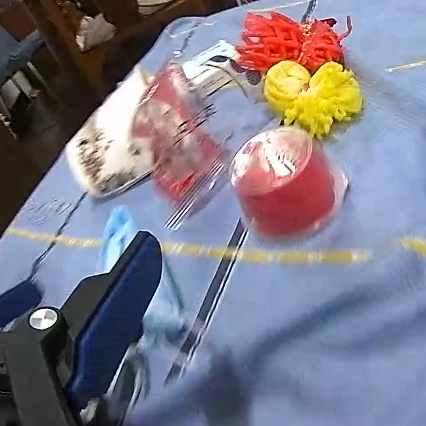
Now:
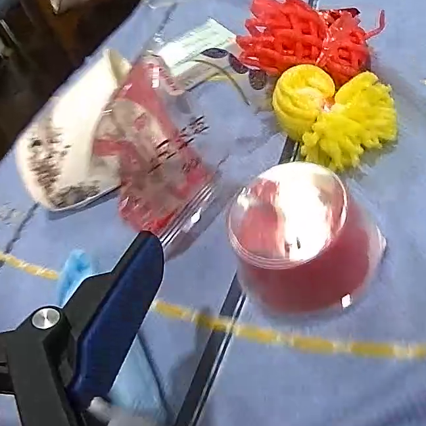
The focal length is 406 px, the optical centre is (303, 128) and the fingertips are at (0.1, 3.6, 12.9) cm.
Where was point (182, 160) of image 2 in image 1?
[197, 136]
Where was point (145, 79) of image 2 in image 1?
[168, 81]
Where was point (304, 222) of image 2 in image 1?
[281, 162]
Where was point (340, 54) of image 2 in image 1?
[317, 53]
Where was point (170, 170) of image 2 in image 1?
[190, 147]
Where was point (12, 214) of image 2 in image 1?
[62, 206]
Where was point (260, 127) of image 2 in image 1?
[260, 117]
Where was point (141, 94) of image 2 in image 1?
[166, 94]
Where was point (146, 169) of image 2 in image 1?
[171, 144]
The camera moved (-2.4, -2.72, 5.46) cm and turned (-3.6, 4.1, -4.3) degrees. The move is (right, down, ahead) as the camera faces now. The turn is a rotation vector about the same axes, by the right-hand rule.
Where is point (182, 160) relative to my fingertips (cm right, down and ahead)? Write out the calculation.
Same point in image 1: (197, 136)
Lens distortion: small
Corrected for the turn = (197, 136) rotated by (3.6, -4.1, 4.3) degrees = (166, 101)
Parallax in y = 101 - 160 = -59 px
Pixels from centre = 101 - 128 = -27 px
Depth = (focal length * move down - pixels from centre * move ahead) / parallax = (406 * (-2.72) - (-27) * 5.46) / (-59) = (-1104.32 - (-147.42)) / (-59) = -956.9 / (-59) = 16.2 cm
Right of the camera: about -5.0 cm
Down from the camera: about 1.3 cm
Offset = (right, down, depth) - fingertips = (-5.0, 1.3, 16.2) - (0.1, 3.6, 12.9) = (-5.1, -2.3, 3.3) cm
If I closed now, would that point be between the fingertips? no
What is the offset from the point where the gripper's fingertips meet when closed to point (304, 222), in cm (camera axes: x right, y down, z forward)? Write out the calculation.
Same point in image 1: (281, 162)
Lens distortion: small
Corrected for the turn = (281, 162) rotated by (3.6, -4.1, 4.3) degrees = (250, 134)
Parallax in y = 134 - 222 = -88 px
Pixels from centre = 134 - 128 = 6 px
Depth = (focal length * move down - pixels from centre * move ahead) / parallax = (406 * (-2.72) - 6 * 5.46) / (-88) = (-1104.32 - 32.76) / (-88) = -1137.08 / (-88) = 12.9 cm
Right of the camera = (x - centre x) * depth / focal length = (304 - 303) * 12.9 / 406 = 0.0 cm
Down from the camera = (y - centre y) * depth / focal length = (222 - 128) * 12.9 / 406 = 3.0 cm
Offset = (right, down, depth) - fingertips = (0.0, 3.0, 12.9) - (0.1, 3.6, 12.9) = (-0.1, -0.6, 0.0) cm
If I closed now, would that point be between the fingertips? yes
